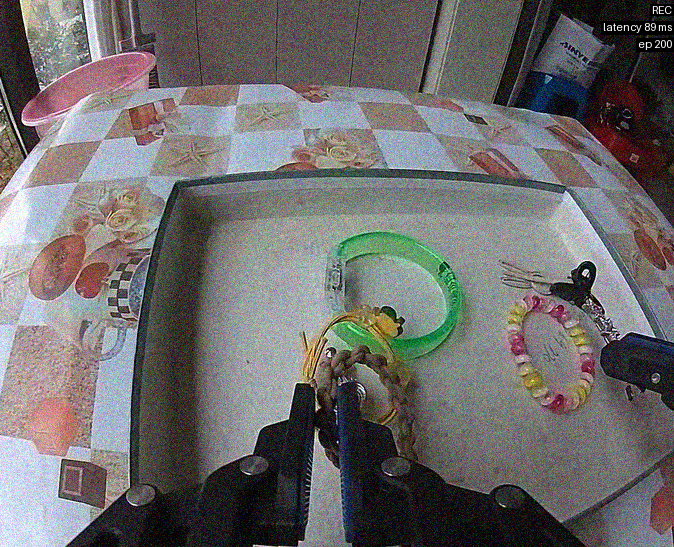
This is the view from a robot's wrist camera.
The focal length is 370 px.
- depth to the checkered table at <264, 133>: 12.2 inches
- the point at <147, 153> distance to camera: 10.6 inches
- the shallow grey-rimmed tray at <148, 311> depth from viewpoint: 5.7 inches
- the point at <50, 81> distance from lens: 32.0 inches
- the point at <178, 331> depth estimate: 6.7 inches
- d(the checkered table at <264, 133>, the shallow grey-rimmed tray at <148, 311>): 8.6 inches
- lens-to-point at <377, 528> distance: 2.3 inches
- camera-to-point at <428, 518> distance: 2.2 inches
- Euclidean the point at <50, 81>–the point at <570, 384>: 57.0 inches
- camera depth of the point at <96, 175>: 9.5 inches
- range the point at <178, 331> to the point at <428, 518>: 6.0 inches
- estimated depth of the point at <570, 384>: 6.8 inches
